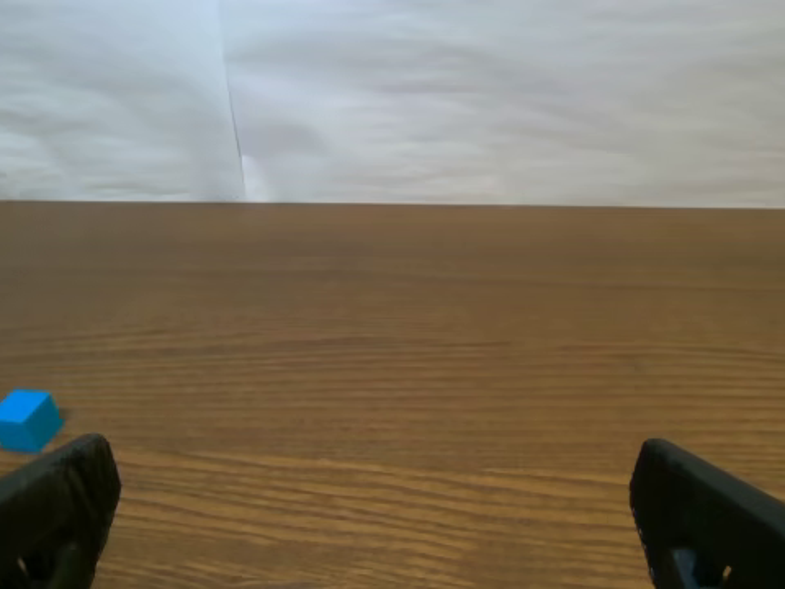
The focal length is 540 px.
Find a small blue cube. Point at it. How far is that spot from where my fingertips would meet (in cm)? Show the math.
Where the fingertips would meet: pixel (372, 464), depth ≈ 9.9 cm
Small blue cube: pixel (25, 422), depth ≈ 31.9 cm
Forward = object depth - fingertip depth = 31.9 - 9.9 = 22.0 cm
Right of the fingertips ≈ -20.7 cm
Down from the fingertips ≈ 4.3 cm
Straight-line distance = √(forward² + right² + down²) = √(22.0² + (-20.7)² + 4.3²) = 30.5 cm
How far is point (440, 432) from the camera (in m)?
0.331
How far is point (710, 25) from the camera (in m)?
0.494
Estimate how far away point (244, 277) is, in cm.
50.1
